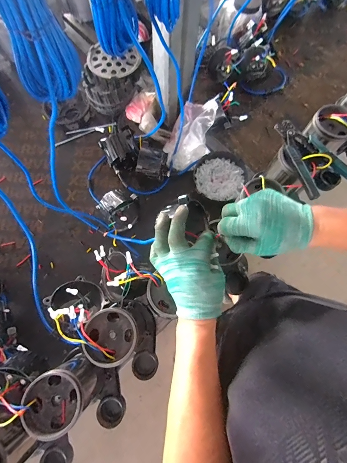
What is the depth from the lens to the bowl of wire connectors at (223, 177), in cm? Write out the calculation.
Edge pixels: (193, 176), (247, 176)
True size parallel to the image plane ≈ 15.2 cm
Size in the image = 247 − 193 = 54 px
Focal length ≈ 240 px
Depth = focal length × true size / size in the image = 240 × 15.2 / 54 = 67.6 cm
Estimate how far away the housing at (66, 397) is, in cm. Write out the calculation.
Edge pixels: (20, 402), (125, 402)
True size parallel to the image plane ≈ 19.5 cm
Size in the image = 125 − 20 = 105 px
Depth = focal length × true size / size in the image = 240 × 19.5 / 105 = 44.6 cm
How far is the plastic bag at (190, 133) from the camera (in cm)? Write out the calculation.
Edge pixels: (216, 96), (179, 170)
True size parallel to the image plane ≈ 23.1 cm
Size in the image = √((216 − 179)² + (170 − 96)²) = 83 px
Depth = focal length × true size / size in the image = 240 × 23.1 / 83 = 66.8 cm
